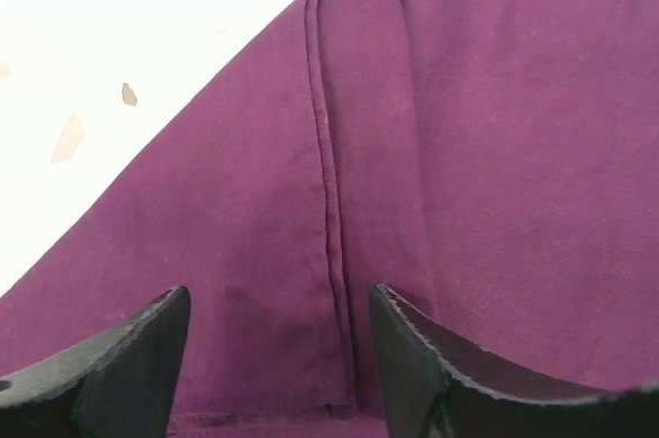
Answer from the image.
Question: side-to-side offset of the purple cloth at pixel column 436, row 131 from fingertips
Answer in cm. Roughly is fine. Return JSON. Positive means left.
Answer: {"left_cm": -6}

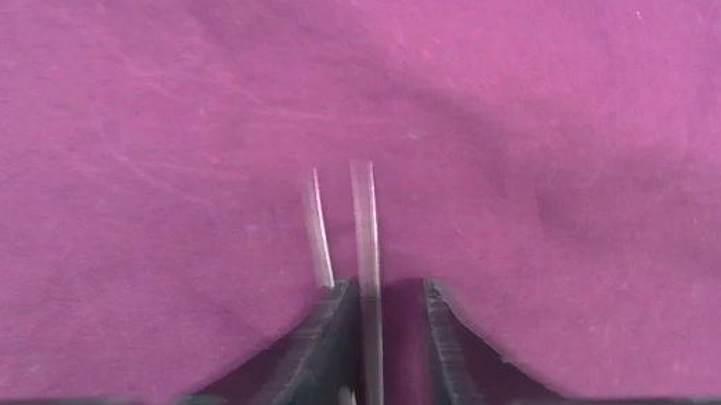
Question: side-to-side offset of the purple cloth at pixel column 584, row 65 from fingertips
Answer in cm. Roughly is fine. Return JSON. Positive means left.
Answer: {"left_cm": -6}

